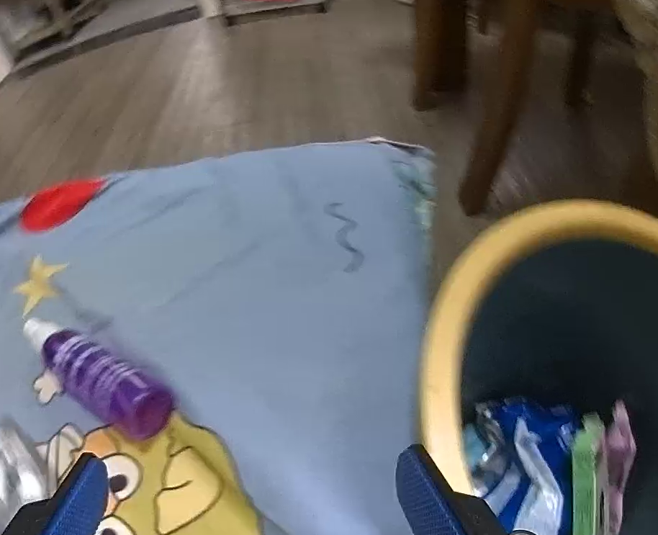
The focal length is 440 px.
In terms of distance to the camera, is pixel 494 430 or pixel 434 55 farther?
pixel 434 55

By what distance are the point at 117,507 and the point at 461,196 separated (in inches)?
22.91

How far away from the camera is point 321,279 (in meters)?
0.252

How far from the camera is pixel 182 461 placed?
0.192 meters

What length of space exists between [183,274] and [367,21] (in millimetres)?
1202

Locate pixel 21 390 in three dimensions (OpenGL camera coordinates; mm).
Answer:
(-194, -73, -224)

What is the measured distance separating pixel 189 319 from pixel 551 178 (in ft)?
2.146

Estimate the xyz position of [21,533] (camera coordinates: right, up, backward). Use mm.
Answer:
(-60, -51, -60)

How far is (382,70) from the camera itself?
0.946 meters

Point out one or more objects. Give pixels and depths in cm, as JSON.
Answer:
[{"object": "yellow-rimmed bin", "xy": [439, 327], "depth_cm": 19.5}]

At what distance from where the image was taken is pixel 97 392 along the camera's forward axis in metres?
0.193

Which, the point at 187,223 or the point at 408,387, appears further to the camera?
the point at 187,223

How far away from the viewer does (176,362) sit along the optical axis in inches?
8.82

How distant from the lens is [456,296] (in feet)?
0.676

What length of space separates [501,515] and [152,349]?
0.856ft

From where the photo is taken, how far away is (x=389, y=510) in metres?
0.166

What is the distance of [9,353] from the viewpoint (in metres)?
0.242

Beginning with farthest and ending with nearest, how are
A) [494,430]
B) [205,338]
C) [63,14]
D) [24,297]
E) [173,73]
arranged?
1. [63,14]
2. [173,73]
3. [494,430]
4. [24,297]
5. [205,338]
